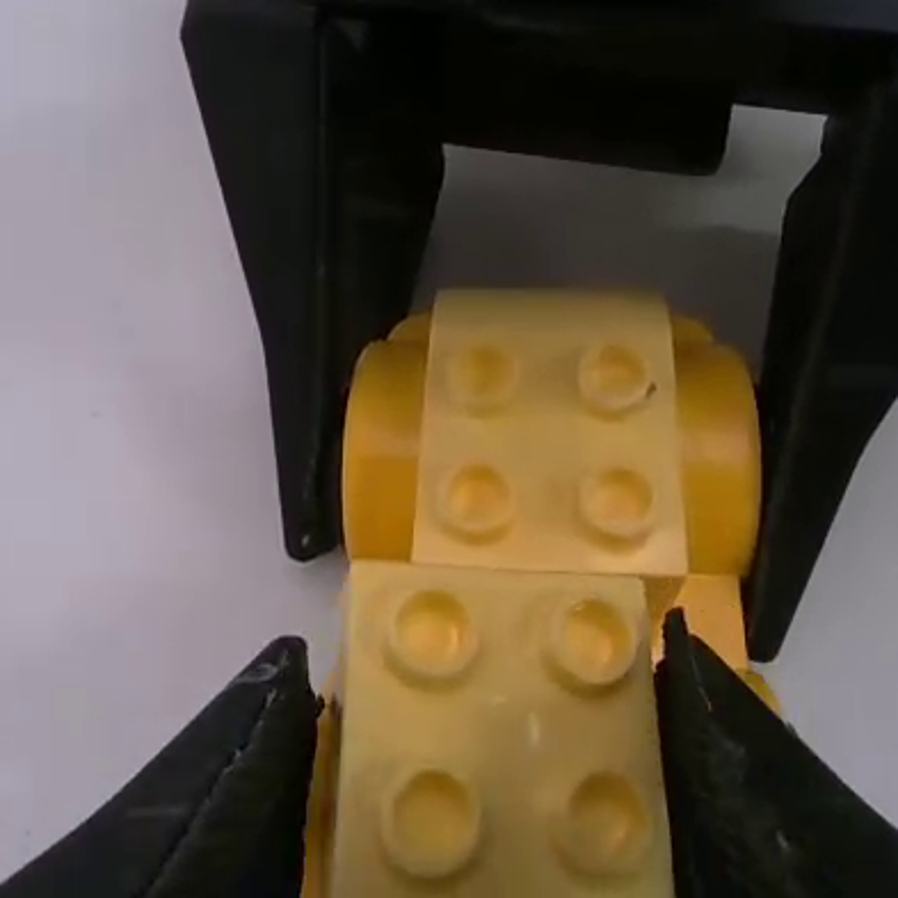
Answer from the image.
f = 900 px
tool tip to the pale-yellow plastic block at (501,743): 0.9 cm
